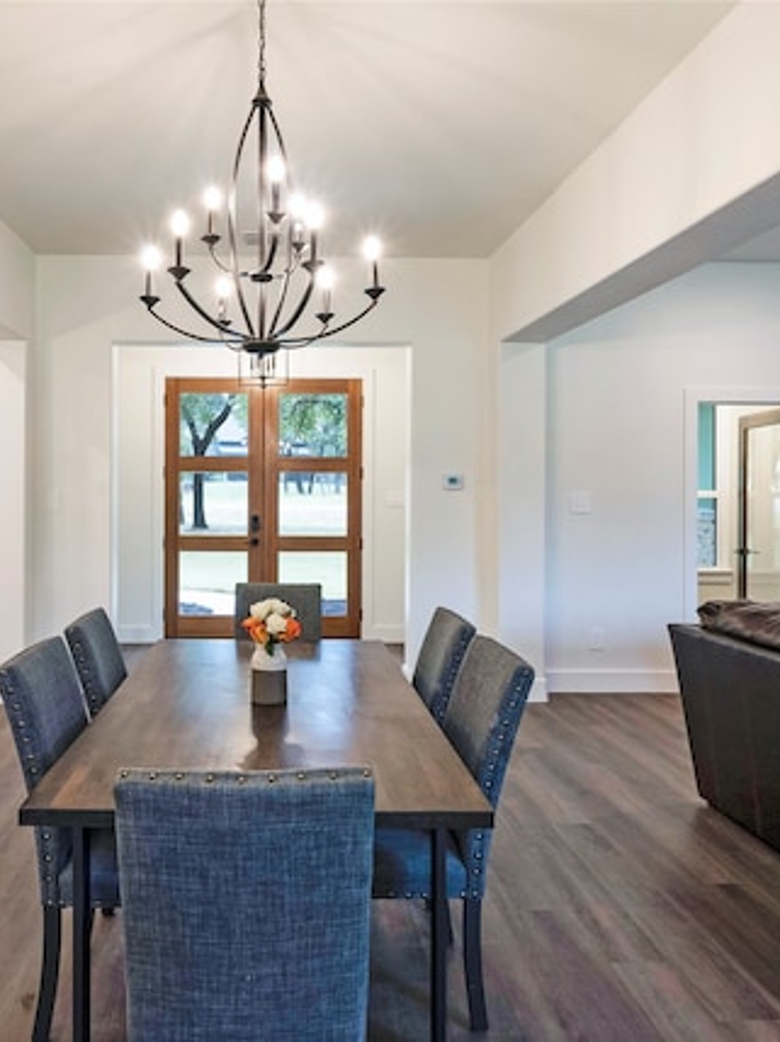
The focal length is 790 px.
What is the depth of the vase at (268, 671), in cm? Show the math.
Edges: (261, 644), (260, 706)
True size: about 18.0 cm
Apparent size = sqrt((261 - 260)^2 + (706 - 644)^2) = 62 px
Depth = focal length * true size / apparent size = 790 * 18.0 / 62 = 229.4 cm
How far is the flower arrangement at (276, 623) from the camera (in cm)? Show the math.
Edges: (251, 640), (295, 610)
True size: about 15.6 cm
Apparent size = sqrt((295 - 251)^2 + (640 - 610)^2) = 53 px
Depth = focal length * true size / apparent size = 790 * 15.6 / 53 = 232.5 cm
